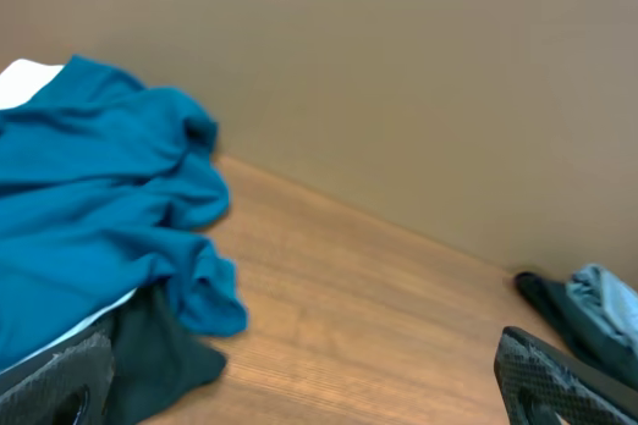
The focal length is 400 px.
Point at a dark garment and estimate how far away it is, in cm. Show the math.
Position in the image: (166, 364)
Opposite edges: (106, 315), (174, 401)
Span in pixels = √((174 − 106)² + (401 − 315)²) = 110 px
True span ≈ 7.3 cm
Distance = focal length × true span ÷ span in pixels = 400 × 7.3 ÷ 110 = 26.5 cm
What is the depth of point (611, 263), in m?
0.691
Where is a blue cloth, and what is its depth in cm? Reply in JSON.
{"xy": [69, 182], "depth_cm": 36.4}
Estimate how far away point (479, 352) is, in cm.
46.1
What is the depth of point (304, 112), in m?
0.579
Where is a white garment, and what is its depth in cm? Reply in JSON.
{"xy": [26, 76], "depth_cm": 49.2}
